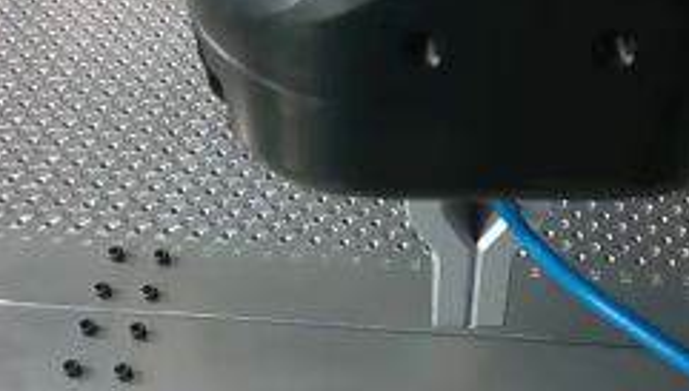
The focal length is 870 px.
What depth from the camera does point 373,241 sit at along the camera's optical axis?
58.9cm

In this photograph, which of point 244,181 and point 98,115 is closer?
point 244,181

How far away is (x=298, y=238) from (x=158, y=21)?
0.285m

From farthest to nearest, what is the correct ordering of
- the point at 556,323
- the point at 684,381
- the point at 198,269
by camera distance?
the point at 198,269
the point at 556,323
the point at 684,381

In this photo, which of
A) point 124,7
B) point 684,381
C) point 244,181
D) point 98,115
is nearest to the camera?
point 684,381

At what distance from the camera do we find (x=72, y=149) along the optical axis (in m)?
0.662

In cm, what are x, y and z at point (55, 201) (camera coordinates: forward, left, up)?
(62.5, 20.0, -0.5)

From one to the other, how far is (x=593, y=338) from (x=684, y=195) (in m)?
0.152

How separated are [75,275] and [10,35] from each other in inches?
11.15

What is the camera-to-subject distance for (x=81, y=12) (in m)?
0.786

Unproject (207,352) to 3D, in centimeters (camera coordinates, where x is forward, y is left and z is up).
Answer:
(52.9, 8.3, -9.6)

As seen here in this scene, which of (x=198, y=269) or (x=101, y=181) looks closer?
(x=198, y=269)

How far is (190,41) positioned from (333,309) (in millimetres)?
313

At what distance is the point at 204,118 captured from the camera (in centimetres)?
68.5

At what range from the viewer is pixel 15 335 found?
54.3 centimetres

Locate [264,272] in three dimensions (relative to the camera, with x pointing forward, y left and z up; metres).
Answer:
(0.572, 0.052, -0.051)

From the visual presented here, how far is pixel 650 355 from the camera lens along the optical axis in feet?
1.691

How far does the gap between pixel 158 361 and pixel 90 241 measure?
4.52 inches

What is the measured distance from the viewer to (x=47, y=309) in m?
0.556

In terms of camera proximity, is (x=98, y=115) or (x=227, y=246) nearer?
(x=227, y=246)

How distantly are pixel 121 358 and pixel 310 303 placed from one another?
0.118m

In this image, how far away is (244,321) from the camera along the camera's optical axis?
545 mm

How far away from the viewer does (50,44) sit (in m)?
0.754
